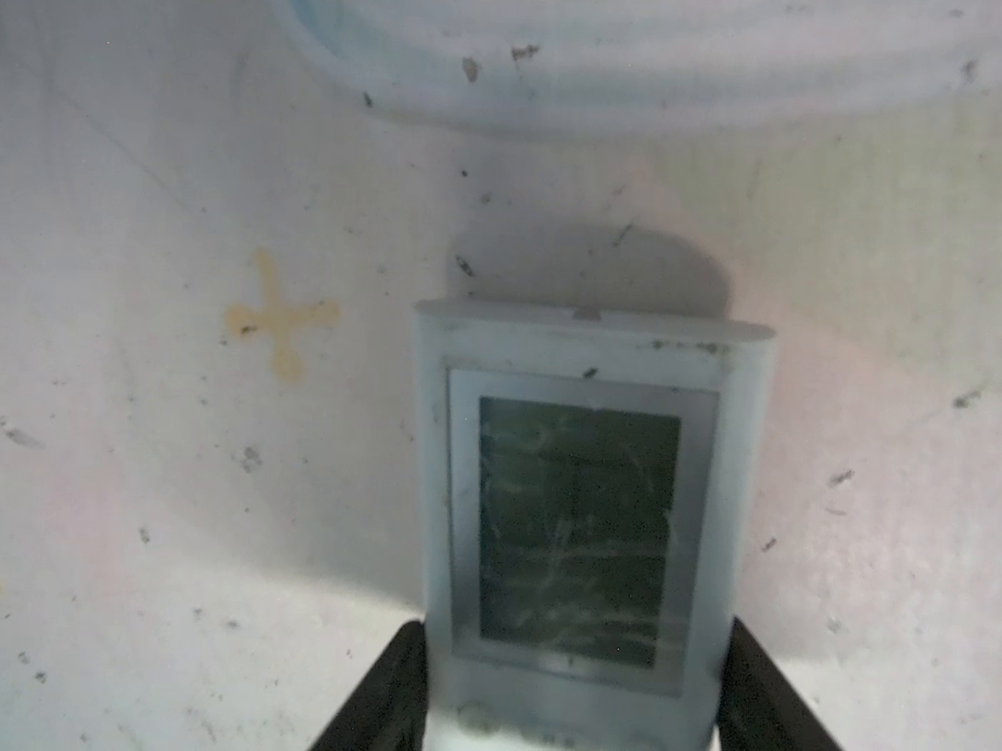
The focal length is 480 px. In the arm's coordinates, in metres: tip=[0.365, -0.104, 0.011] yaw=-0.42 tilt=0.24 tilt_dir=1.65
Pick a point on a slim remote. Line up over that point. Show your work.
Slim remote: pixel (574, 486)
Spot straight below the gripper: (561, 640)
Error right in the picture ≈ 0.003 m
Error up in the picture ≈ 0.037 m
Picture right, in the arm's axes = (cos(yaw), sin(yaw)) = (cos(-0.42), sin(-0.42)) = (0.913, -0.408)
Picture up, in the arm's axes = (-sin(yaw), cos(yaw)) = (0.408, 0.913)
Move = error right × picture right + error up × picture up = 0.003 × (0.913, -0.408) + 0.037 × (0.408, 0.913) = (0.018, 0.033) m
Goal = tip + move = (0.365, -0.104) + (0.018, 0.033) = (0.383, -0.071) m
Length of the move = √(0.018² + 0.033²) = 0.038 m
Lined up already (within 0.02 m)? 0.038 ≥ 0.02, so no
